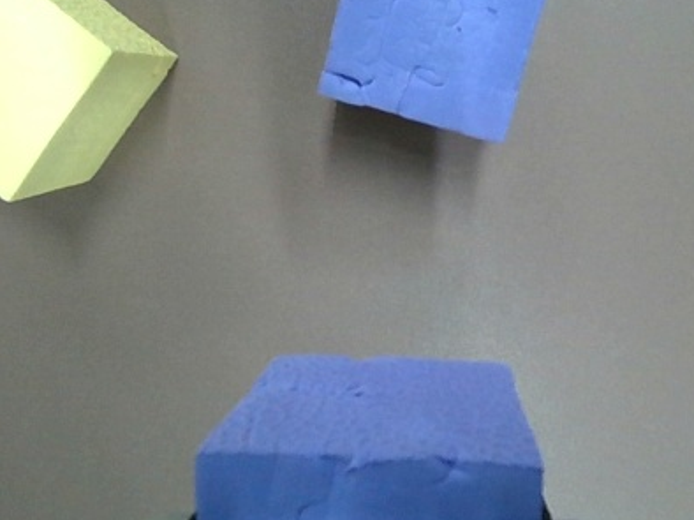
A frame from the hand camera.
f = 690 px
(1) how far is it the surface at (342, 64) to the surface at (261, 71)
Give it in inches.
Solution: My estimate is 2.7 in.
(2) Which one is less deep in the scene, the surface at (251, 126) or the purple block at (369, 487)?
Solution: The purple block at (369, 487) is nearer the lens.
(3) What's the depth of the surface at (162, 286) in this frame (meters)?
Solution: It's roughly 0.301 m from the lens.
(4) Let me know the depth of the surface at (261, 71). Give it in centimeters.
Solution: 27.7 cm.
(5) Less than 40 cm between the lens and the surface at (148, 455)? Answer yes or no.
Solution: Yes.
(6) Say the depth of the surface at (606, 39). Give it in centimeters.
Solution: Depth: 26.1 cm.
